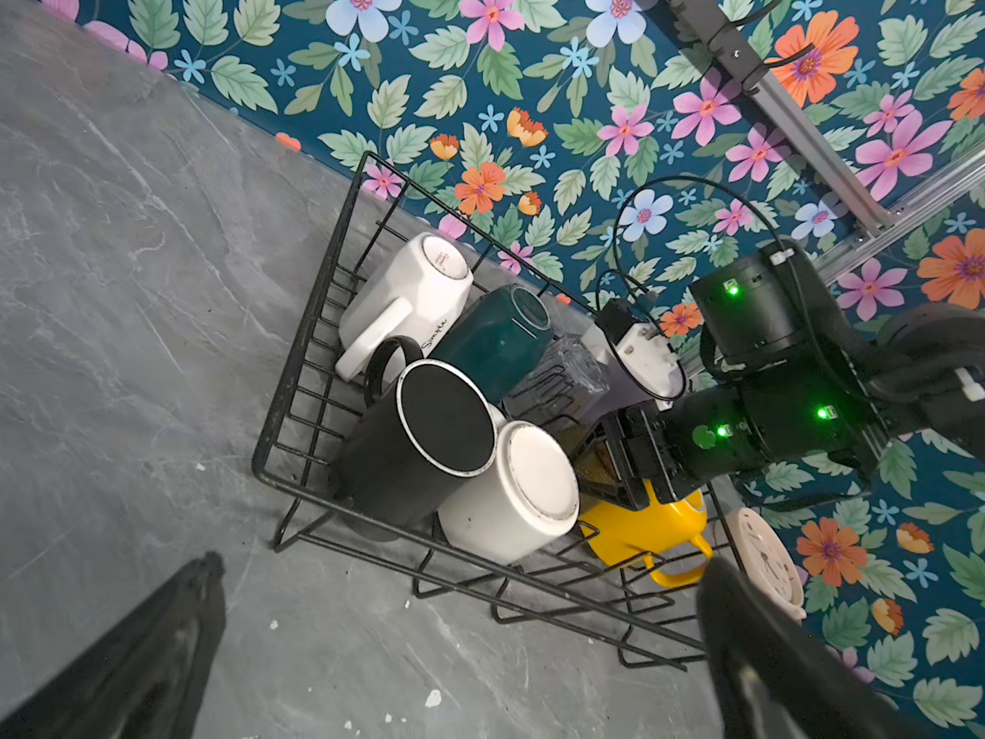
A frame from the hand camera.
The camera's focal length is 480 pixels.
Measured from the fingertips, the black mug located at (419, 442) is nineteen centimetres away.
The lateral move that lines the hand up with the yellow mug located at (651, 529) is seventeen centimetres right.
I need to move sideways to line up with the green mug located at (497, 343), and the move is three centimetres right.
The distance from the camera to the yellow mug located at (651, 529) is forty-two centimetres.
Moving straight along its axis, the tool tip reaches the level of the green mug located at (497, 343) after thirty centimetres.
